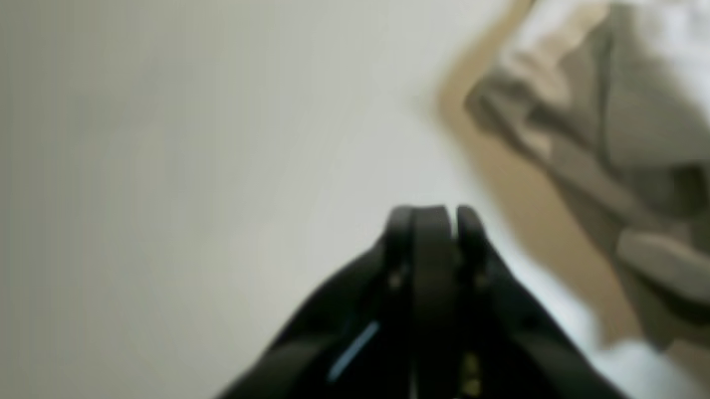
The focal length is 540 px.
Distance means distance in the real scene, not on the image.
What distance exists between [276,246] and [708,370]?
204mm

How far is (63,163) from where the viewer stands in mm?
218

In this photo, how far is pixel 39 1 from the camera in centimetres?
24.7

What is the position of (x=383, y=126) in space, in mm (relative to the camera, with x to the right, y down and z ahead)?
(14, -32, 252)

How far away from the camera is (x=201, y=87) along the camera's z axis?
0.800 feet

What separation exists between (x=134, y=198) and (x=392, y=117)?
11.3 centimetres

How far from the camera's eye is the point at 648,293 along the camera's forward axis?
0.780 ft

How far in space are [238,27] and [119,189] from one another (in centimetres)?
9.2

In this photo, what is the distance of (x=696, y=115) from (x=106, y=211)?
0.770 feet

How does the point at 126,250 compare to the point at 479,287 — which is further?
the point at 126,250

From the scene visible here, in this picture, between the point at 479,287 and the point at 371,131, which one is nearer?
the point at 479,287

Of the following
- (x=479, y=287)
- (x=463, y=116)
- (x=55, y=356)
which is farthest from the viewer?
(x=463, y=116)

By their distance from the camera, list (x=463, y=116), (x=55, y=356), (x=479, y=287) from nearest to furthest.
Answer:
(x=479, y=287) → (x=55, y=356) → (x=463, y=116)

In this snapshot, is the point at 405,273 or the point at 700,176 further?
the point at 700,176

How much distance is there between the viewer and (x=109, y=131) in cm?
22.7

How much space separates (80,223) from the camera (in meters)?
0.21

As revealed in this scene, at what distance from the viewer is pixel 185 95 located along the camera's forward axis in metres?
0.24

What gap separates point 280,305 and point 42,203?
0.09 m

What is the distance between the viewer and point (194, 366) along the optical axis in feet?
0.63

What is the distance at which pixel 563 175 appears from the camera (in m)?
0.26

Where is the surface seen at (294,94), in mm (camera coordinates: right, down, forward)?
(-25, -45, 251)

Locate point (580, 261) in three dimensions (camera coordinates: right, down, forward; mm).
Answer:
(105, 28, 239)

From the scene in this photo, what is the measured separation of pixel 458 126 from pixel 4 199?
0.597 ft
